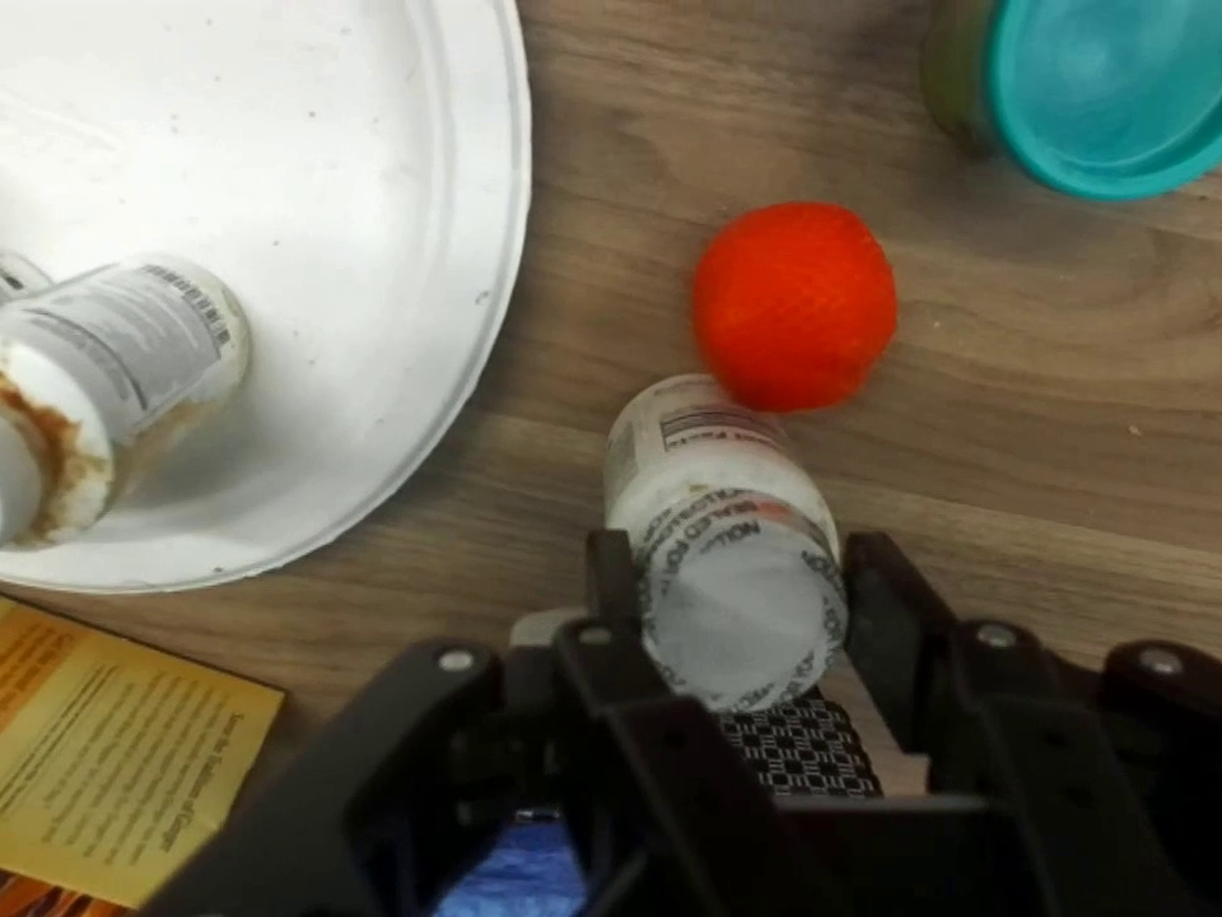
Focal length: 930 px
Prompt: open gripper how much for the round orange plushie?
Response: 1.7 in

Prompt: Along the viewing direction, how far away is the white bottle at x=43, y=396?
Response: 6.1 in

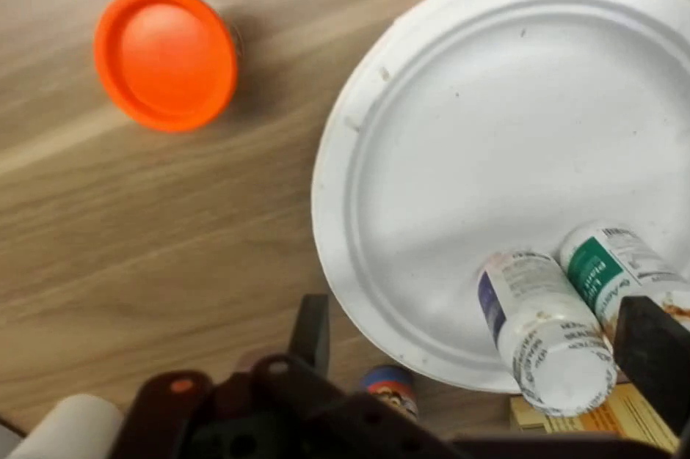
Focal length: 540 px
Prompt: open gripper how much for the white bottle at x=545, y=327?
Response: 1.7 in

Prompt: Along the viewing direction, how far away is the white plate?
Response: 10.1 in

